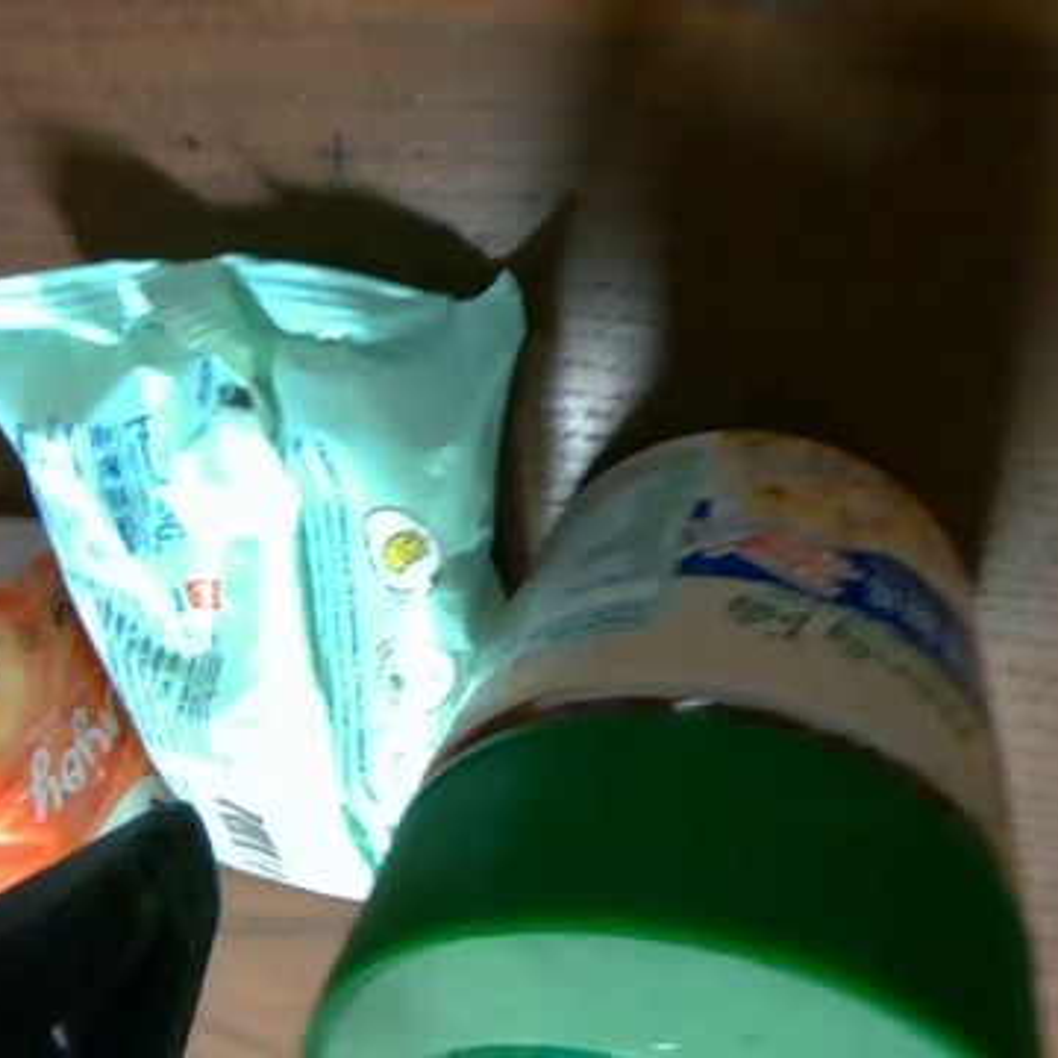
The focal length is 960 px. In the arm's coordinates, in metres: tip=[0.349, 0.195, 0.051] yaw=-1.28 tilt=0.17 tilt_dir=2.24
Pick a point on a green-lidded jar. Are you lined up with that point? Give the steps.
Green-lidded jar: at (697, 877)
Spot straight below the gripper: (738, 564)
Gap right in the image ≈ 0.005 m (as if seen from straight overhead; perspective puts the point's pixel left of the landing spot)
Gap up in the image ≈ 0.019 m (as if seen from straight overhead; perspective puts the point's pixel below the landing spot)
Image right, in the arm's axes = (cos(yaw), sin(yaw)) = (cos(-1.28), sin(-1.28)) = (0.287, -0.958)
Image up, in the arm's axes = (-sin(yaw), cos(yaw)) = (0.958, 0.287)
Move = gap right * image right + gap up * image up = 0.005 * (0.287, -0.958) + 0.019 * (0.958, 0.287) = (0.020, 0.001) m
Goal = tip + move = (0.349, 0.195) + (0.020, 0.001) = (0.369, 0.196) m
Distance to move = sqrt(0.020^2 + 0.001^2) = 0.02002 m
Lined up (within 0.02 m)? 0.02002 >= 0.02, so no
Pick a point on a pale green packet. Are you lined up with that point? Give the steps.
Pale green packet: at (248, 401)
Spot straight below the gripper: (738, 564)
Gap right in the image ≈ -0.064 m
Gap up in the image ≈ 0.031 m
Image right, in the arm's axes = (cos(yaw), sin(yaw)) = (cos(-1.28), sin(-1.28)) = (0.287, -0.958)
Image up, in the arm's axes = (-sin(yaw), cos(yaw)) = (0.958, 0.287)
Move = gap right * image right + gap up * image up = -0.064 * (0.287, -0.958) + 0.031 * (0.958, 0.287) = (0.011, 0.070) m
Goal = tip + move = (0.349, 0.195) + (0.011, 0.070) = (0.360, 0.265) m
Distance to move = sqrt(0.011^2 + 0.070^2) = 0.071 m
Lined up (within 0.02 m)? 0.071 >= 0.02, so no
